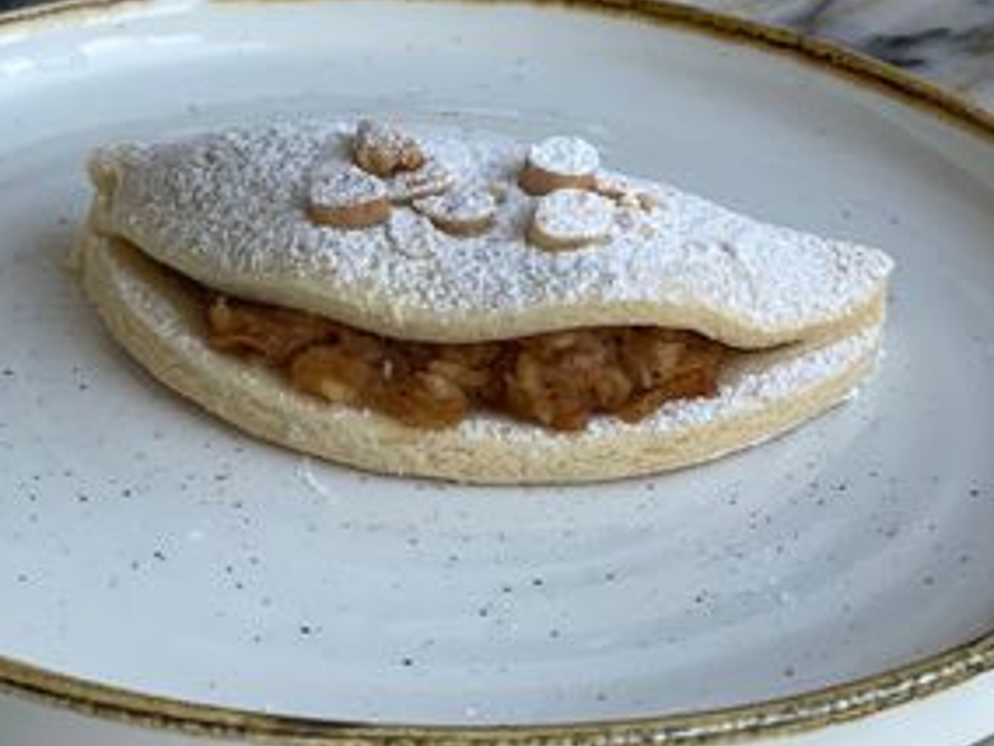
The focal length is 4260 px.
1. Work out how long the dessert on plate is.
14.1 centimeters, roughly.
